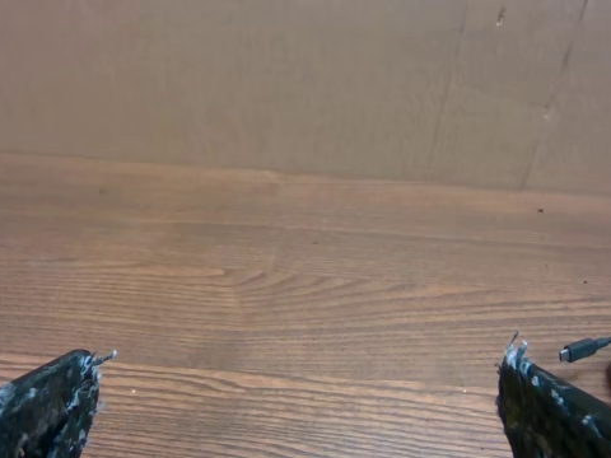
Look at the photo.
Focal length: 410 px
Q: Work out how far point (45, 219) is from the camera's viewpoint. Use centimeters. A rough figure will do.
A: 47
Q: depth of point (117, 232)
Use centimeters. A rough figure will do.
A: 45
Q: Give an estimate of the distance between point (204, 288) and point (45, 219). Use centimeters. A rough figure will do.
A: 23
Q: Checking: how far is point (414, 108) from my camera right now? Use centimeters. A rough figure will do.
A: 57
